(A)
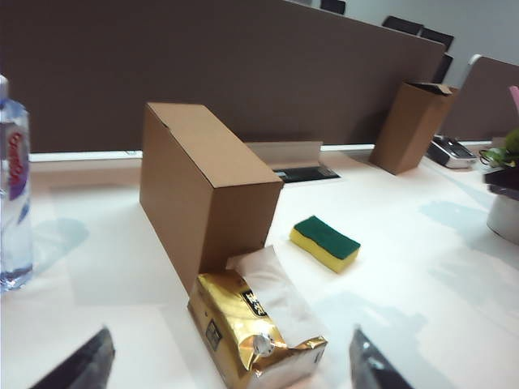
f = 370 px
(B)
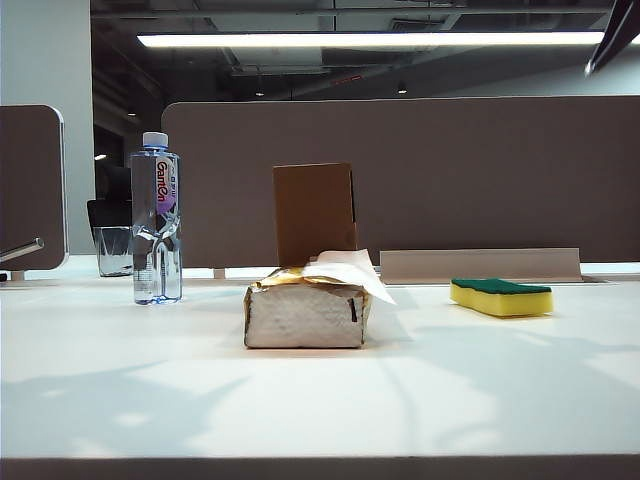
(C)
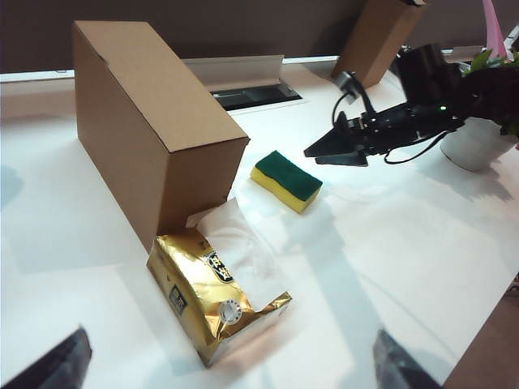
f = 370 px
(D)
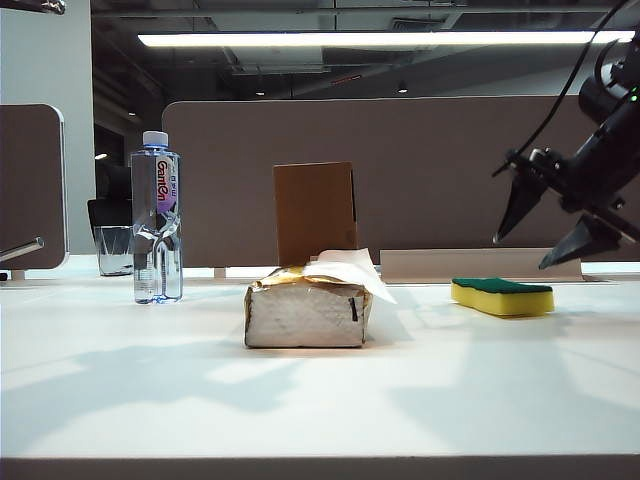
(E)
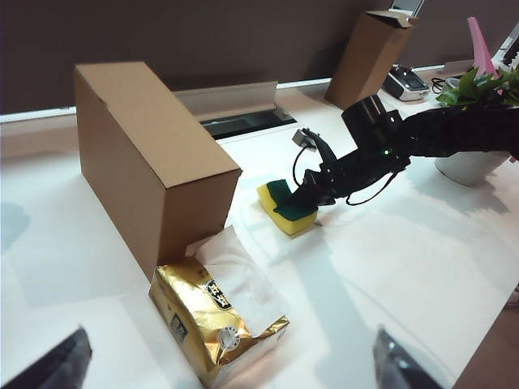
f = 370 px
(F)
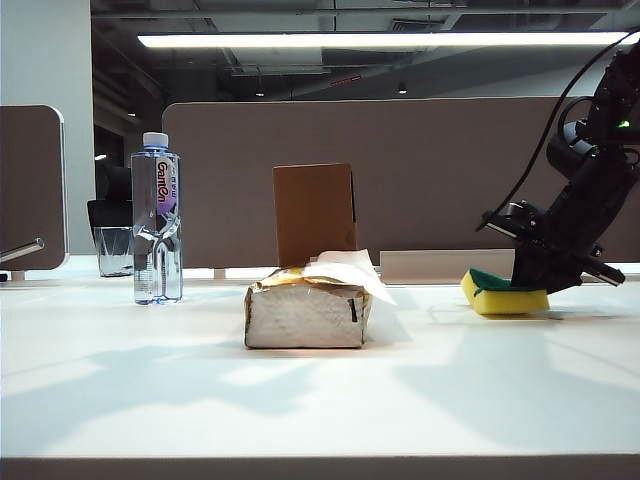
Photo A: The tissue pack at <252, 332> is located 294 millimetres from the end effector's fingertips.
